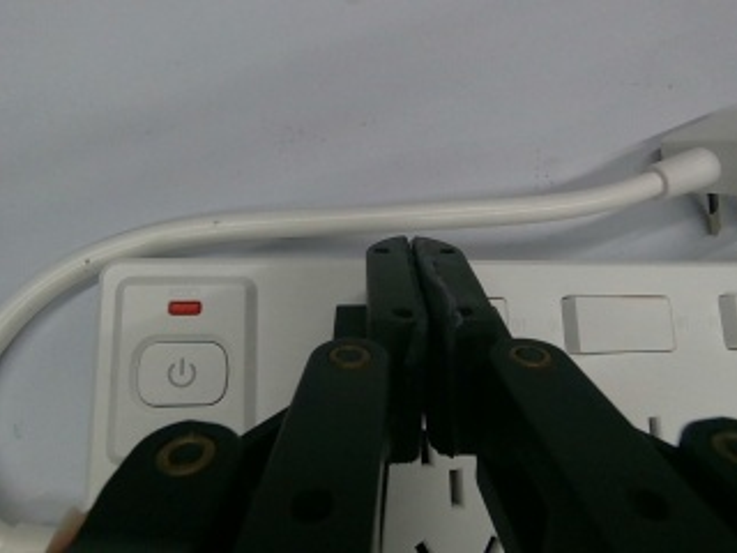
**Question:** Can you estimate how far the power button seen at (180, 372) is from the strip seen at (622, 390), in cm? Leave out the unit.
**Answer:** 10.0

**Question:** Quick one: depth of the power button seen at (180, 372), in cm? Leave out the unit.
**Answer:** 10.3

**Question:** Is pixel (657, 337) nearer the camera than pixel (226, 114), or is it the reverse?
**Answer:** pixel (657, 337)

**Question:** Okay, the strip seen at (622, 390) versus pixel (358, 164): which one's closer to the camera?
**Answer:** strip seen at (622, 390)

